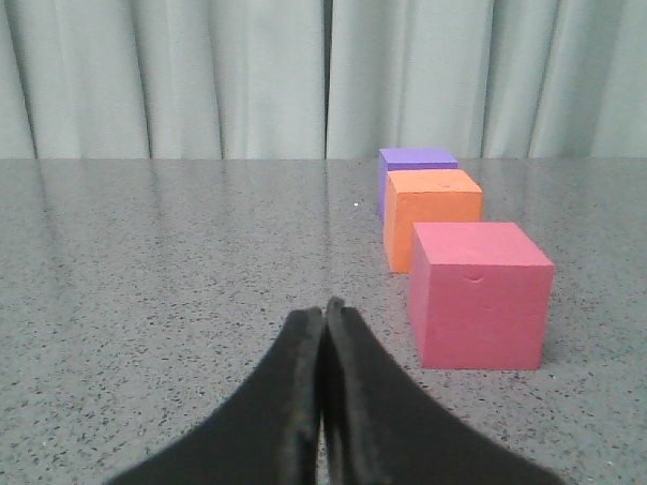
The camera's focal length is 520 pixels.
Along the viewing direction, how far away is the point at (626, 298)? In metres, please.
~0.348 metres.

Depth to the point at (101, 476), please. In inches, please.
~8.4 inches.

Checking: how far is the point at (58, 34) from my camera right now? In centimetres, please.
~65.6 centimetres.

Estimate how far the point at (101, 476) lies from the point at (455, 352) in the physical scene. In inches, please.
~6.7 inches.

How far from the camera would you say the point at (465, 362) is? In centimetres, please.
~27.6 centimetres.

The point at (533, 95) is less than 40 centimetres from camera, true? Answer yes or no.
No.

